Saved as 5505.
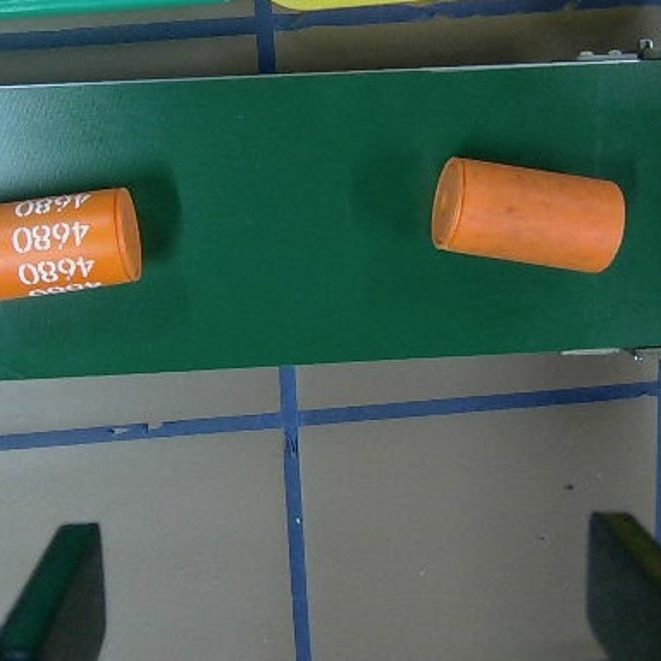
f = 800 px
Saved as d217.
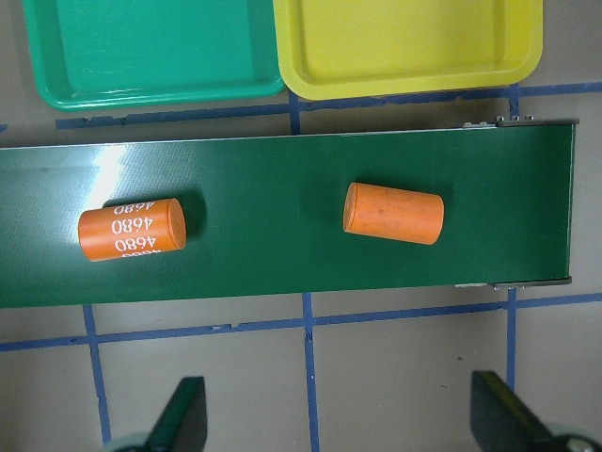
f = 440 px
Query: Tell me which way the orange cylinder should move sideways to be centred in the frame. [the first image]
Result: left
